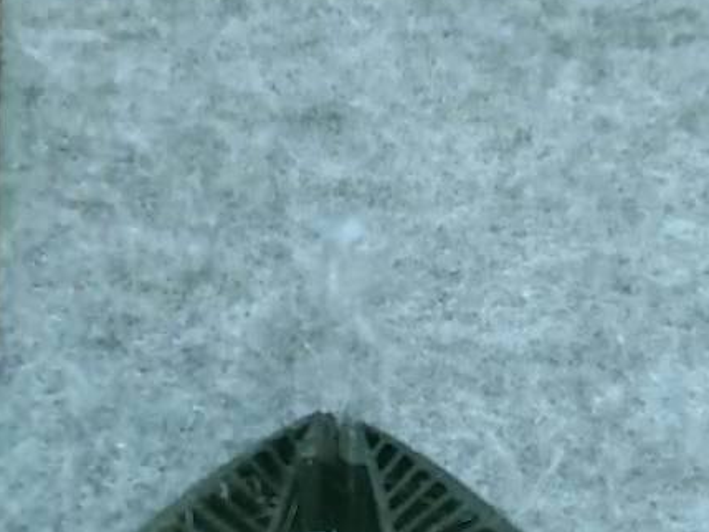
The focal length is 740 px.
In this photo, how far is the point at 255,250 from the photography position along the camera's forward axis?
15.8 centimetres

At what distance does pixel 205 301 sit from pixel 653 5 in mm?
120

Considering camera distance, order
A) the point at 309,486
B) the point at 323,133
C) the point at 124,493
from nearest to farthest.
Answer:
the point at 309,486, the point at 124,493, the point at 323,133

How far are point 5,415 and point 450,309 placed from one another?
9.2cm

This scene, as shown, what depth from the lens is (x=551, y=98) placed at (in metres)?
0.165

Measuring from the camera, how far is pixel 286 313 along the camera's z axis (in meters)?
0.153

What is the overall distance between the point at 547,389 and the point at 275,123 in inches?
3.22

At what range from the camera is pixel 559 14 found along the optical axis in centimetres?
17.1

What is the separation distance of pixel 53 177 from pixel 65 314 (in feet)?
0.103

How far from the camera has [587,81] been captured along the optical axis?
0.165 m

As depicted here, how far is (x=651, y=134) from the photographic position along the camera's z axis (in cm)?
16.1

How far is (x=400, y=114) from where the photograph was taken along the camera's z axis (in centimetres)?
16.6

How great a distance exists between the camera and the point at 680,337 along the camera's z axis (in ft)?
0.484

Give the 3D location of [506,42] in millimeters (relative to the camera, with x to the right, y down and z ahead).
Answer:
(34, -51, 169)

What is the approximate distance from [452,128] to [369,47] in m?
0.027

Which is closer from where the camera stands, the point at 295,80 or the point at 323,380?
the point at 323,380

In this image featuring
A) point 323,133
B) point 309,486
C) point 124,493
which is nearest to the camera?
point 309,486

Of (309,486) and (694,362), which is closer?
(309,486)

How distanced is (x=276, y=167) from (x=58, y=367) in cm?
6.1

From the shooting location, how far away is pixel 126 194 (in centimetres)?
16.4

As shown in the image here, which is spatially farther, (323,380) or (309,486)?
(323,380)

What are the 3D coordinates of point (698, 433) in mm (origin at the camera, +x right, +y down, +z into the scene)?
(67, 33, 142)

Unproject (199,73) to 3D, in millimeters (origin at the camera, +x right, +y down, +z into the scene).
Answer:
(-35, -43, 172)
